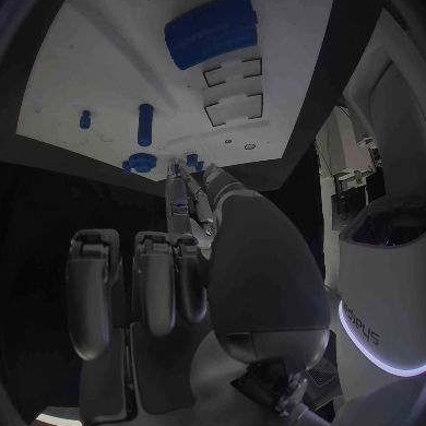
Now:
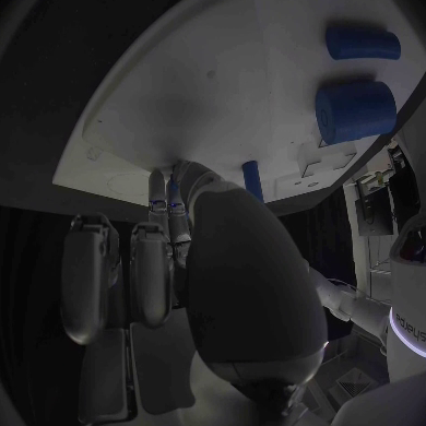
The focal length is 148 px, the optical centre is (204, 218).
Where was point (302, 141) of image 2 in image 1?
[198, 85]
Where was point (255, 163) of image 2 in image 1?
[148, 106]
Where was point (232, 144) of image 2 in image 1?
[115, 89]
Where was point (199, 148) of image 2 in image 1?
[93, 95]
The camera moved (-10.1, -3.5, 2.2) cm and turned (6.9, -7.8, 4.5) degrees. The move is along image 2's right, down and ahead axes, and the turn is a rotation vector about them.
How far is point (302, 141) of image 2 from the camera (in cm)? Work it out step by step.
Same point in image 1: (198, 85)
Lens distortion: too large to triangulate
Depth by eye ~ 13.1 cm
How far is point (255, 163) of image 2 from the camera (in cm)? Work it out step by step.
Same point in image 1: (148, 106)
Lens distortion: too large to triangulate
Depth by eye ~ 13.7 cm
